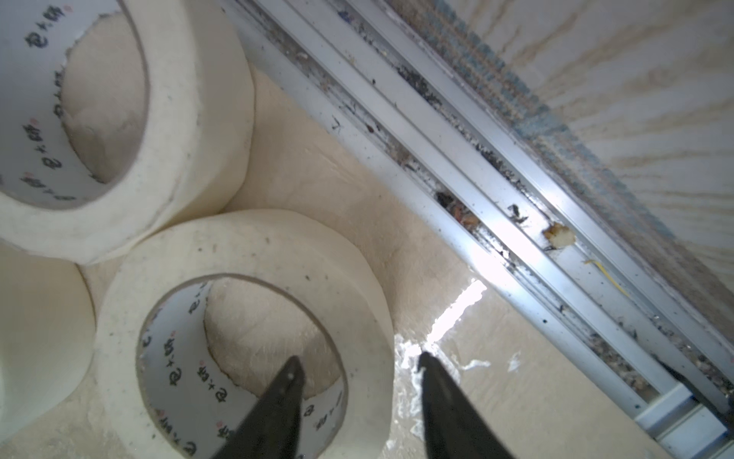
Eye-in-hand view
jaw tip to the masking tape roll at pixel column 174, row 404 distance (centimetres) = 8.6
